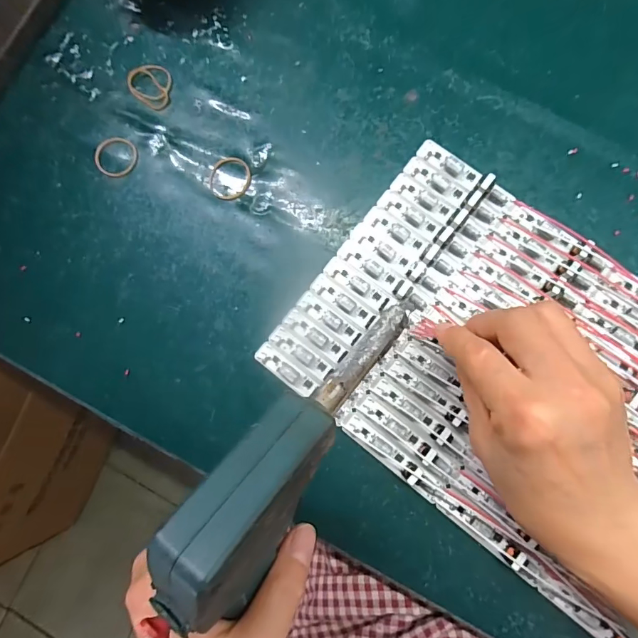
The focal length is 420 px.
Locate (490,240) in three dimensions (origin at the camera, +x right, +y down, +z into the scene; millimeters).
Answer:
(116, -53, 281)

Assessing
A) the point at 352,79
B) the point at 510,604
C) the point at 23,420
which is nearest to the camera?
the point at 510,604

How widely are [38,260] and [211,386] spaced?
0.520 ft

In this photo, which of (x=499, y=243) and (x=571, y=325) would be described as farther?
(x=499, y=243)

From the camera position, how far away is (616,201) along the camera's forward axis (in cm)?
27.8

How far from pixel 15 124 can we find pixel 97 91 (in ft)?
0.214

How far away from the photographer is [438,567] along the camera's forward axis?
26.2 cm

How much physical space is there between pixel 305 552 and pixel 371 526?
7.7 centimetres

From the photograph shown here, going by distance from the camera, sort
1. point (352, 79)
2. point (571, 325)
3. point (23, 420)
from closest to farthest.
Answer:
point (571, 325) < point (352, 79) < point (23, 420)

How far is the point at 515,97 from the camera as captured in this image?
289mm

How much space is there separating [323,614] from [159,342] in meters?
0.260

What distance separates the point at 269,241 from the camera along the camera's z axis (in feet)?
0.968

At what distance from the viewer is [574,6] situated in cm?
29.1

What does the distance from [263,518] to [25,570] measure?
4.172ft

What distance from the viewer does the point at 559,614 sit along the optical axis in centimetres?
25.2

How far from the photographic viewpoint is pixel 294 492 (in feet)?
0.559

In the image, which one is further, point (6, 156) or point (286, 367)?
point (6, 156)

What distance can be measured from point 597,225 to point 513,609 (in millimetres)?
250

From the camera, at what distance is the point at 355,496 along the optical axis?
269mm

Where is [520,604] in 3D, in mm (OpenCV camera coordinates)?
(123, 174, 255)

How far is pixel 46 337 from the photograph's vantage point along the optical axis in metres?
0.299

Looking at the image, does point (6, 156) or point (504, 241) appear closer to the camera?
point (504, 241)

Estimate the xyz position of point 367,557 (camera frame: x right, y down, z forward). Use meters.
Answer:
(0.031, 0.152, 0.266)
